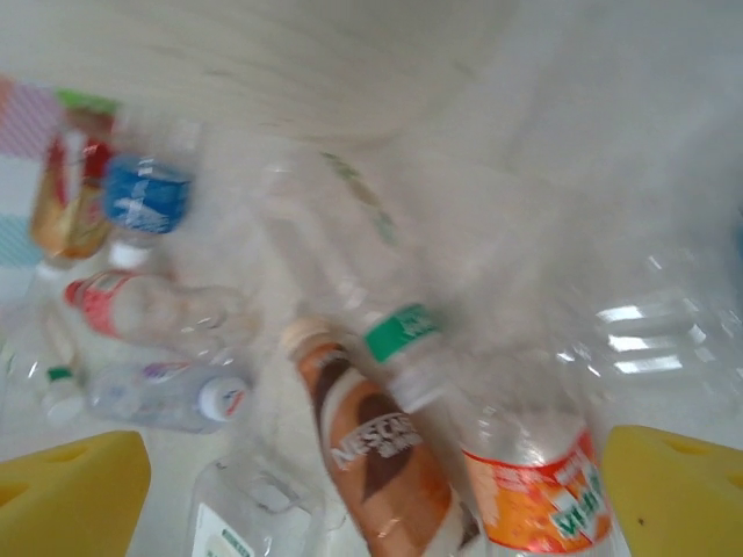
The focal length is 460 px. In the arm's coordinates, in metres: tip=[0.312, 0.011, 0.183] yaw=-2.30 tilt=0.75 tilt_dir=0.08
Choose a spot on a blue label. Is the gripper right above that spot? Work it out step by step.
Blue label: at (145, 197)
Where the gripper would land: (554, 355)
Offset right in the image ≈ -0.294 m
Offset up in the image ≈ 0.111 m
Image right, in the arm's axes = (cos(yaw), sin(yaw)) = (cos(-2.30), sin(-2.30)) = (-0.666, -0.746)
Image up, in the arm's axes = (-sin(yaw), cos(yaw)) = (0.746, -0.666)
Move = offset right × image right + offset up × image up = -0.294 × (-0.666, -0.746) + 0.111 × (0.746, -0.666) = (0.279, 0.145) m
Goal = tip + move = (0.312, 0.011) + (0.279, 0.145) = (0.591, 0.156) m
Distance to move = √(0.279² + 0.145²) = 0.314 m
Lined up (within 0.02 m)? 0.314 ≥ 0.02, so no
